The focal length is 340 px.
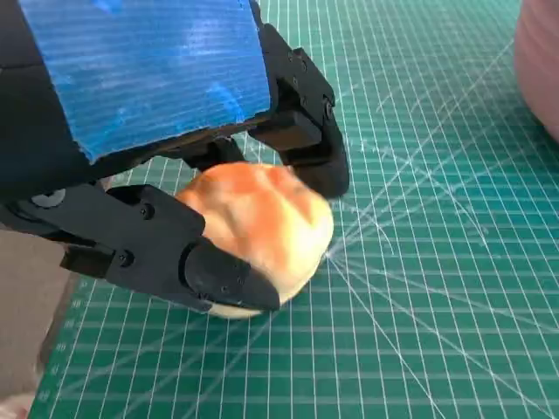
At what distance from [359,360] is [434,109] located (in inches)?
7.47

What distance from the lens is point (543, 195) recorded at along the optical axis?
20.6cm

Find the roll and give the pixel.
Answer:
(263, 223)

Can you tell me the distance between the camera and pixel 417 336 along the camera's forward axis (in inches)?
6.16

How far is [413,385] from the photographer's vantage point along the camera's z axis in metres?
0.145

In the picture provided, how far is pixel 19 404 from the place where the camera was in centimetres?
13.5

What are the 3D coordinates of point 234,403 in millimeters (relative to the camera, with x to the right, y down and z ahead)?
(-18, 79, 139)

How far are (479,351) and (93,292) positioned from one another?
182 mm

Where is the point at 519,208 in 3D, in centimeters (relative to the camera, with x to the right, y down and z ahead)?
(14.2, -0.2, 20.1)

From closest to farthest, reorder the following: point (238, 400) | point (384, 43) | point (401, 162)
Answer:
point (238, 400), point (401, 162), point (384, 43)

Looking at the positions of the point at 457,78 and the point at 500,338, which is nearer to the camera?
the point at 500,338

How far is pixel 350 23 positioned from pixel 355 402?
316mm

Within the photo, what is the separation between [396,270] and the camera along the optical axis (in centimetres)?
17.6

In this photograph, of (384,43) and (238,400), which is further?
(384,43)

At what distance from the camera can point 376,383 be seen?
0.145m

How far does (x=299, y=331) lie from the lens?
6.17 inches

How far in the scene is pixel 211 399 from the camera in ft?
0.459

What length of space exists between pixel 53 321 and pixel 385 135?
0.217 m
